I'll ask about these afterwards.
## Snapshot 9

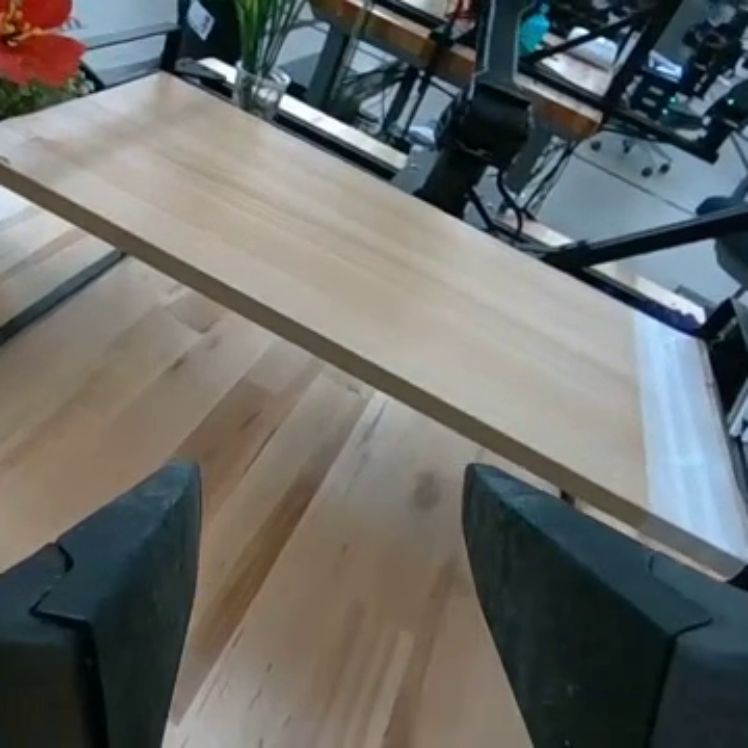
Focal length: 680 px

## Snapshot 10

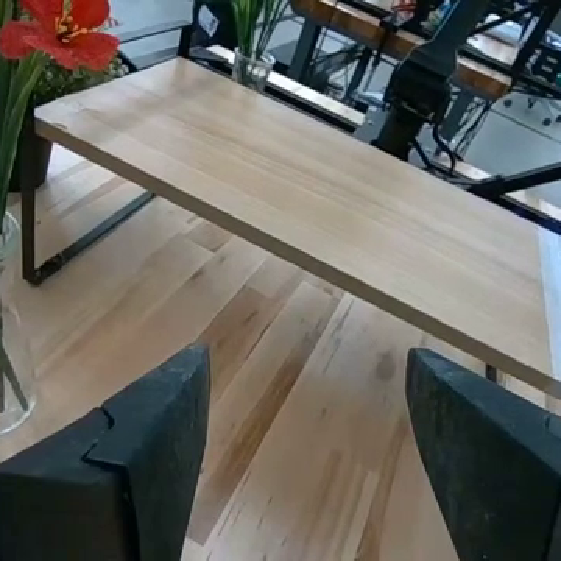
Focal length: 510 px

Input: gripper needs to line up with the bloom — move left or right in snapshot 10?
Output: left
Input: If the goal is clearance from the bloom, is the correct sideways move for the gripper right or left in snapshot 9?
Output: right
